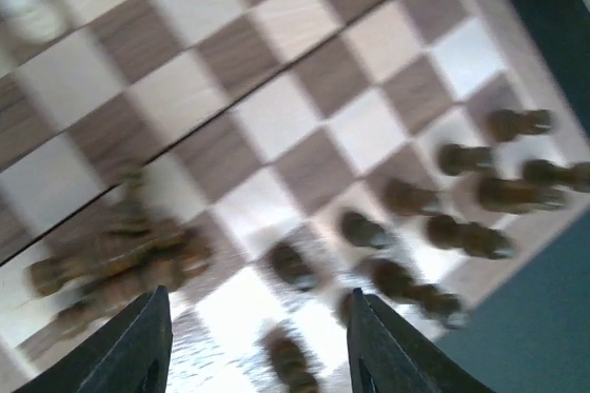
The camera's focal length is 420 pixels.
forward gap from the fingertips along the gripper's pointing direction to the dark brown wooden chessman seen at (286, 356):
5 centimetres.
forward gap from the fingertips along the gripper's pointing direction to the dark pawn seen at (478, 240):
6 centimetres.
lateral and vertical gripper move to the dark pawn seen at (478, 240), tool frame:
You'd move 8 centimetres to the right and 2 centimetres down.
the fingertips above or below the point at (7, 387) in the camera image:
Above.
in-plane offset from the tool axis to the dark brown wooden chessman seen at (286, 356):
Right by 1 centimetre, then down by 7 centimetres.
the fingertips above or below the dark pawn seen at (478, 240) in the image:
Below.
